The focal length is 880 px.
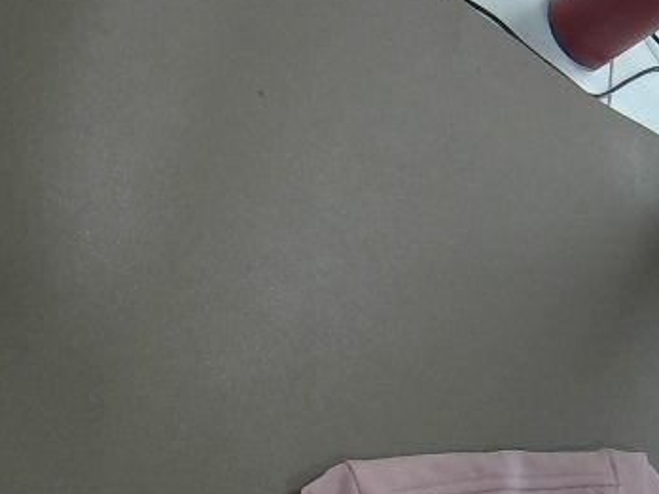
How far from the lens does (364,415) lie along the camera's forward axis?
0.986ft

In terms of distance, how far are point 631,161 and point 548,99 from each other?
0.189 ft

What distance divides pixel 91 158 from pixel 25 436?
0.09 meters

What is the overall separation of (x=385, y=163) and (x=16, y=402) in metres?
0.18

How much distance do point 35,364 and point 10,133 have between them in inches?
2.84

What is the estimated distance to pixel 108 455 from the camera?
245 mm

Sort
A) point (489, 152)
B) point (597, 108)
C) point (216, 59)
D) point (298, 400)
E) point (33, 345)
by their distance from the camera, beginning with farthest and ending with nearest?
point (597, 108) → point (489, 152) → point (216, 59) → point (298, 400) → point (33, 345)

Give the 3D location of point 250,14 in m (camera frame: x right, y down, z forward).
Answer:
(-0.030, -0.089, 0.341)

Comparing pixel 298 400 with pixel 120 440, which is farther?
pixel 298 400

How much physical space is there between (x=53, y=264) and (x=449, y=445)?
6.05 inches

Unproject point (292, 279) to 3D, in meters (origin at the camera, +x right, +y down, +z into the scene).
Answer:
(-0.013, 0.011, 0.305)

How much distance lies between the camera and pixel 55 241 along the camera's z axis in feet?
0.85

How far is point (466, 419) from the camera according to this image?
32.6 cm

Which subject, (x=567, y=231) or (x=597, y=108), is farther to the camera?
(x=597, y=108)

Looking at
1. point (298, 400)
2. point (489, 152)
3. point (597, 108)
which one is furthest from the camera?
point (597, 108)

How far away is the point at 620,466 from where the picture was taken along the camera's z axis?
0.36 m

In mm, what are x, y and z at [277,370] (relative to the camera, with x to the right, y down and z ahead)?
(-17, 41, 287)

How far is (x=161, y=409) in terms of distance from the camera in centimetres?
25.9

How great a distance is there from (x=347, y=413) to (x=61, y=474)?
0.10 m

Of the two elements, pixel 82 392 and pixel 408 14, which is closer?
pixel 82 392

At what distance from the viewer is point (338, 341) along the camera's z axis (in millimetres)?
306

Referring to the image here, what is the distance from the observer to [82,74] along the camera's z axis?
28.8cm

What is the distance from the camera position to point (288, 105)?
1.097ft
